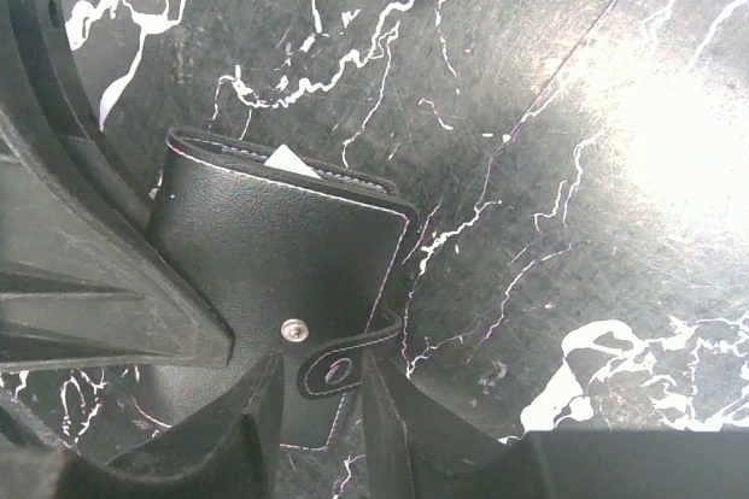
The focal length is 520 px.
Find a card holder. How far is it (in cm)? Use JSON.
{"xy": [284, 241], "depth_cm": 15.0}
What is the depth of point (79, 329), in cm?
16.0
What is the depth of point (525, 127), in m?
0.151
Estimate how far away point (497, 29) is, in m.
0.147
